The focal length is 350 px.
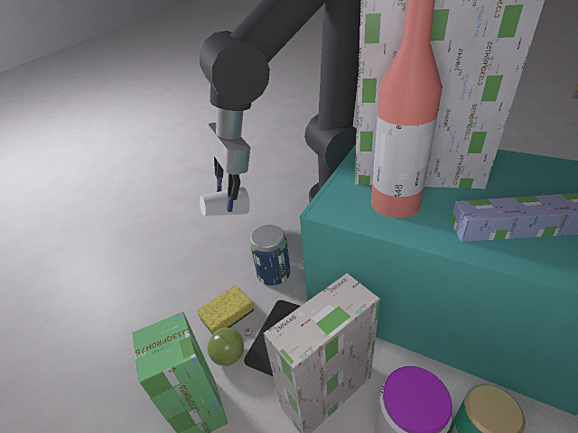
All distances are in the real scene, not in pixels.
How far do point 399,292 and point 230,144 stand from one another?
1.386ft

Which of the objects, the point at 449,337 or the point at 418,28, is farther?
the point at 449,337

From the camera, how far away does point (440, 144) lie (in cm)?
54.0

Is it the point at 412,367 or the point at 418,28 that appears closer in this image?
the point at 418,28

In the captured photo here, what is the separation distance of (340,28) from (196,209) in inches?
23.52

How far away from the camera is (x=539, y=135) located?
1.159 metres

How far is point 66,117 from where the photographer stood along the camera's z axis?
1.671 m

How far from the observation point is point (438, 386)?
1.456 ft

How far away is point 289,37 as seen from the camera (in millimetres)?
651

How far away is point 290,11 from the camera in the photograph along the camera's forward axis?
24.29 inches

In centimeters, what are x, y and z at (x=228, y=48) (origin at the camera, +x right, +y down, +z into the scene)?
(-10.2, -28.2, 59.3)

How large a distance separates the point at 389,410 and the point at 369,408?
0.477 feet

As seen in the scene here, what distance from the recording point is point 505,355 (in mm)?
521

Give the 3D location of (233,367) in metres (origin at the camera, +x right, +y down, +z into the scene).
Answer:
(-0.099, 0.269, 0.630)

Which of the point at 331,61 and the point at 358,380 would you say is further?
the point at 331,61

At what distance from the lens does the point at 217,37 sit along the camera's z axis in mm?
650

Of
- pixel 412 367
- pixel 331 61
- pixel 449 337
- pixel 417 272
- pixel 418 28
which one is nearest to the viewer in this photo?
pixel 418 28

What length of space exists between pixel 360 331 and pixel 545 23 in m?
2.664

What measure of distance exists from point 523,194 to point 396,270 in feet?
0.782

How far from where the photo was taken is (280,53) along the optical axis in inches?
87.06

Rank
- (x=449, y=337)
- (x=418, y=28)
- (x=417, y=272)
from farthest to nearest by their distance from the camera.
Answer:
(x=449, y=337) > (x=417, y=272) > (x=418, y=28)

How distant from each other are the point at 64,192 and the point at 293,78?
3.897 feet

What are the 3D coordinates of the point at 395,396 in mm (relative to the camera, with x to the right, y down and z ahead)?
(132, 224, 439)
